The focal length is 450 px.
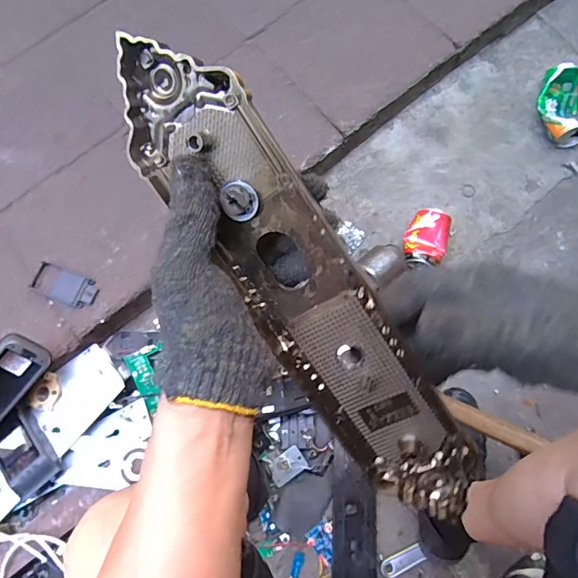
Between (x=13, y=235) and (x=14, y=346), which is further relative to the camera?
(x=13, y=235)

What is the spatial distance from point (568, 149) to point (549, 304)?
0.818 m

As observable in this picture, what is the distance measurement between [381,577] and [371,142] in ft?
2.484

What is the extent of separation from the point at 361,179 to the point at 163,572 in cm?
77.6

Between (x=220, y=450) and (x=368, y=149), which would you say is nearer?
(x=220, y=450)

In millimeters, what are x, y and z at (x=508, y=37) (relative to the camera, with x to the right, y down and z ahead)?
(472, -539, 960)

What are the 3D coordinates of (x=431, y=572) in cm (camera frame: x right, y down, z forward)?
(21.4, 42.7, 67.3)

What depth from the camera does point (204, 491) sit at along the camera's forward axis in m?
0.240

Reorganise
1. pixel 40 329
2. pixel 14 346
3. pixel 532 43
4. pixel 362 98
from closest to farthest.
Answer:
pixel 14 346 < pixel 40 329 < pixel 362 98 < pixel 532 43

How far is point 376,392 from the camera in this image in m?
0.289

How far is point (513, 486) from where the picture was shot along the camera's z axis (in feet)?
1.448

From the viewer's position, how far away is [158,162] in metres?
0.257

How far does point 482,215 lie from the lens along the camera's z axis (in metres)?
0.869

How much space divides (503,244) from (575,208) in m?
0.160

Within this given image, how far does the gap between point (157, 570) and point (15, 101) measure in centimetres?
109.5

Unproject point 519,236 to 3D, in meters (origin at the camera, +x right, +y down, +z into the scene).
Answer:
(0.441, -0.099, 0.854)

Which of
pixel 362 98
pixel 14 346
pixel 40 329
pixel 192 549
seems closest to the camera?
pixel 192 549

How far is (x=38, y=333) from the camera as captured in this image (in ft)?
2.504

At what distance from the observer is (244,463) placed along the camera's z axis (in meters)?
0.262

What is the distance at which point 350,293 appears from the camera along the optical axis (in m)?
0.265

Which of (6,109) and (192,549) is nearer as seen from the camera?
(192,549)

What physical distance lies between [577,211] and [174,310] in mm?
894

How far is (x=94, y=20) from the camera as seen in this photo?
3.436ft
